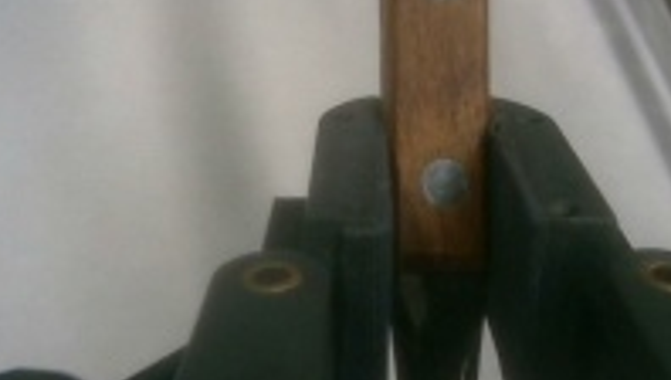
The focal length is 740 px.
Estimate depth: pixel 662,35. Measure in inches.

8.0 in

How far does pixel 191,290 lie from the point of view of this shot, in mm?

156 mm

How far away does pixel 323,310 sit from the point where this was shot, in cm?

6.5 cm

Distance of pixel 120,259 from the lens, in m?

0.156 m

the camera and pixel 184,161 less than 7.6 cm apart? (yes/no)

No

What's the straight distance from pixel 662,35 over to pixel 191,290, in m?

0.147 m

